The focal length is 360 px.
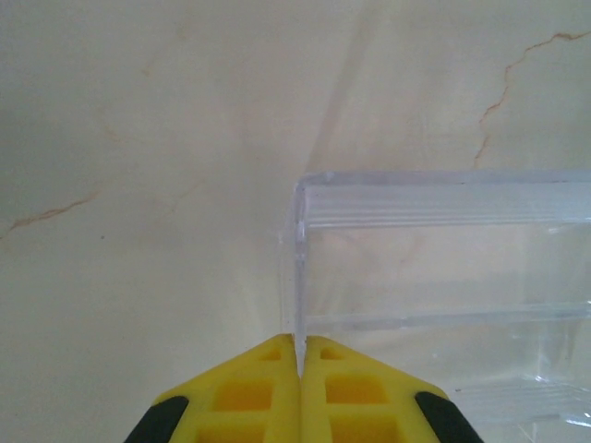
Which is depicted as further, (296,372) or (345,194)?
(345,194)

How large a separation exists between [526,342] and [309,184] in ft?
0.39

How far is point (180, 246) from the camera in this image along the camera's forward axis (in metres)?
0.13

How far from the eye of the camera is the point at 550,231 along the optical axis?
0.15m

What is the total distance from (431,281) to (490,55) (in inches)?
3.50

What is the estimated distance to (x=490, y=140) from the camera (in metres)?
0.14

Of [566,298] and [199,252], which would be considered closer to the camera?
[199,252]

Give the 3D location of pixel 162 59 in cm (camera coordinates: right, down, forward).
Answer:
(-4.4, -5.4, 12.0)

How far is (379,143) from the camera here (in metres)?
0.13

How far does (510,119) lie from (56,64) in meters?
0.16

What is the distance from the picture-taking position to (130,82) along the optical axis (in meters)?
0.12

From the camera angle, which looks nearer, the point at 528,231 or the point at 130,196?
the point at 130,196

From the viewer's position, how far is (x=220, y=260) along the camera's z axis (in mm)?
131

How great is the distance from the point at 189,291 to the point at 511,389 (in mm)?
144

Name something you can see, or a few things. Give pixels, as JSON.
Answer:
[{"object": "clear stepped plastic stand", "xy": [443, 268]}]

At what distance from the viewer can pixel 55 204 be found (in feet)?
0.40

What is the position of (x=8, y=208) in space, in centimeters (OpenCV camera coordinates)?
(-9.5, -0.4, 11.9)

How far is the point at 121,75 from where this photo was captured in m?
0.12
